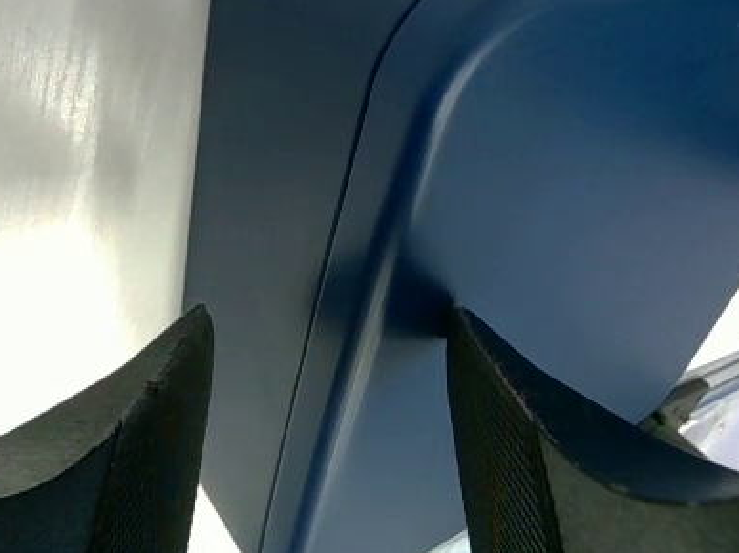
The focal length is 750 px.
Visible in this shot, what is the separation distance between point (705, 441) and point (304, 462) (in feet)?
2.432

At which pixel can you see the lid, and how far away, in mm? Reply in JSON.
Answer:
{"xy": [627, 149], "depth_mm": 149}

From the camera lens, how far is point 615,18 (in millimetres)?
120

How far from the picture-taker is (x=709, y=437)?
0.795 metres

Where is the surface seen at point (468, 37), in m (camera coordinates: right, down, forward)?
(0.014, -0.034, 0.104)

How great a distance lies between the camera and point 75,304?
0.551 ft

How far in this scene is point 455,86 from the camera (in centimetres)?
10.6

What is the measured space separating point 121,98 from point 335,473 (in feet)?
0.281

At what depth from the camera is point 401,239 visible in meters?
0.120

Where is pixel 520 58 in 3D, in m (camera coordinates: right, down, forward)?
(0.022, -0.033, 0.111)

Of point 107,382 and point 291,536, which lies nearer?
point 107,382

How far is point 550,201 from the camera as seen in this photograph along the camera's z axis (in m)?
0.142

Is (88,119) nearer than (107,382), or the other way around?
(107,382)

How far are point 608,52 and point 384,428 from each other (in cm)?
8.4

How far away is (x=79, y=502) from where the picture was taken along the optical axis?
6.7 centimetres

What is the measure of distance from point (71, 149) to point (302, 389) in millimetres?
65

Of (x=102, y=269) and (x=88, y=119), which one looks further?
(x=102, y=269)

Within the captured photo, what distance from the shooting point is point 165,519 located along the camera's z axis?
101 millimetres
